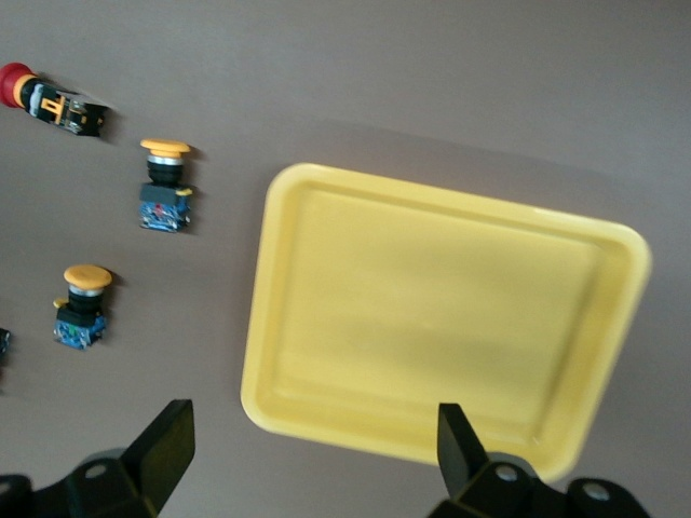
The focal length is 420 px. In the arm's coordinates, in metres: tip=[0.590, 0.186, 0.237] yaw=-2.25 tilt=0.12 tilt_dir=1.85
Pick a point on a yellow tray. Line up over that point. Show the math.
Yellow tray: at (406, 297)
Going straight down, the gripper lands at: (351, 269)
Gap right in the image ≈ 0.053 m
Gap up in the image ≈ -0.027 m
Image right, in the arm's axes = (cos(yaw), sin(yaw)) = (cos(-2.25), sin(-2.25)) = (-0.628, -0.778)
Image up, in the arm's axes = (-sin(yaw), cos(yaw)) = (0.778, -0.628)
Move = gap right * image right + gap up * image up = 0.053 * (-0.628, -0.778) + (-0.027) * (0.778, -0.628) = (-0.054, -0.024) m
Target = tip + move = (0.590, 0.186) + (-0.054, -0.024) = (0.536, 0.162) m
Distance to move = sqrt((-0.054)^2 + (-0.024)^2) = 0.059 m
Lined up before moving (within 0.02 m)? 0.059 >= 0.02, so no
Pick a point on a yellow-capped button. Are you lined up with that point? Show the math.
Yellow-capped button: at (82, 275)
Going straight down, the gripper lands at: (351, 269)
Gap right in the image ≈ -0.254 m
Gap up in the image ≈ -0.002 m
Image right, in the arm's axes = (cos(yaw), sin(yaw)) = (cos(-2.25), sin(-2.25)) = (-0.628, -0.778)
Image up, in the arm's axes = (-sin(yaw), cos(yaw)) = (0.778, -0.628)
Move = gap right * image right + gap up * image up = -0.254 * (-0.628, -0.778) + (-0.002) * (0.778, -0.628) = (0.158, 0.199) m
Target = tip + move = (0.590, 0.186) + (0.158, 0.199) = (0.748, 0.385) m
Distance to move = sqrt(0.158^2 + 0.199^2) = 0.254 m
Lined up (within 0.02 m)? 0.254 >= 0.02, so no
